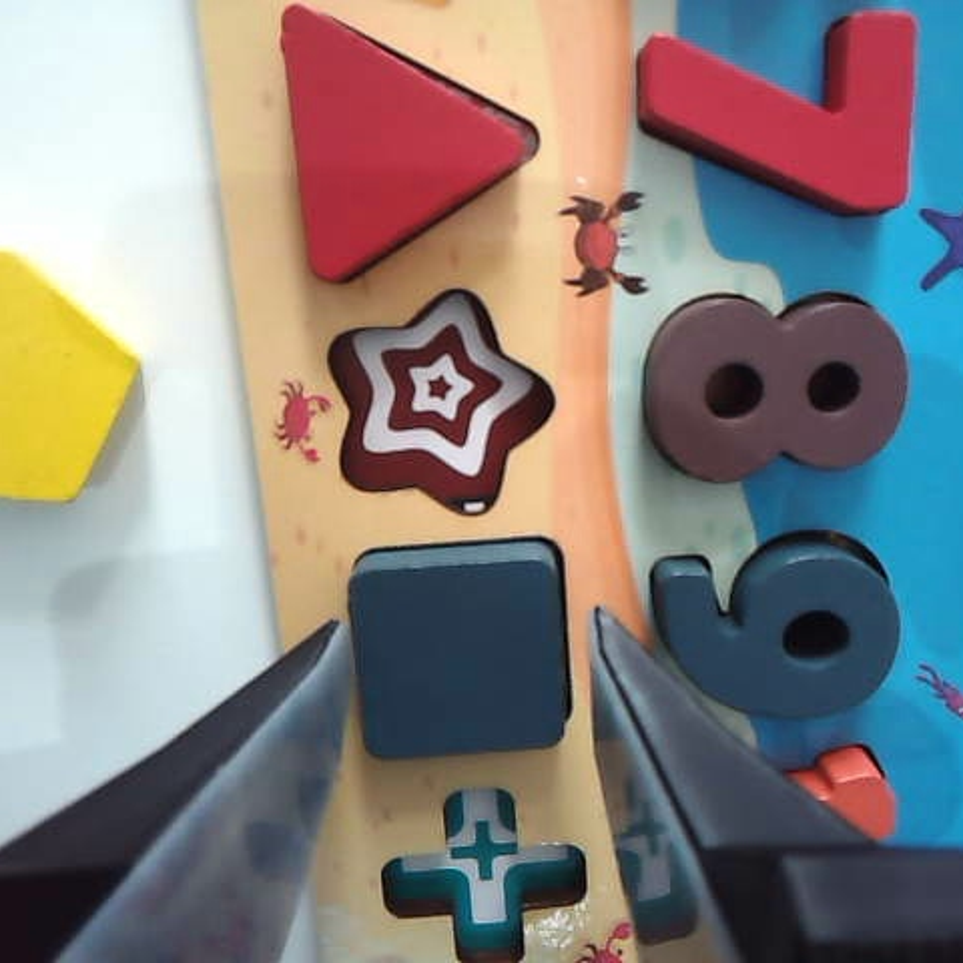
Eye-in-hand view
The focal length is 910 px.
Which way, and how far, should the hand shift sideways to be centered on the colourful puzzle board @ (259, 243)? Estimate: 3 centimeters left.
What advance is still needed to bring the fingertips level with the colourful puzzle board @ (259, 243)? Approx. 2 centimeters.
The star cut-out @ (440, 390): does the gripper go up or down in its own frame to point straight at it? It's up.
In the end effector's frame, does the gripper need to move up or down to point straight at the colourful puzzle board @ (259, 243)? Shift up.
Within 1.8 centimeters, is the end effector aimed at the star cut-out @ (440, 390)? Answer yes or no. no
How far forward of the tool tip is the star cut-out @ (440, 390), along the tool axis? It's 2 centimeters.
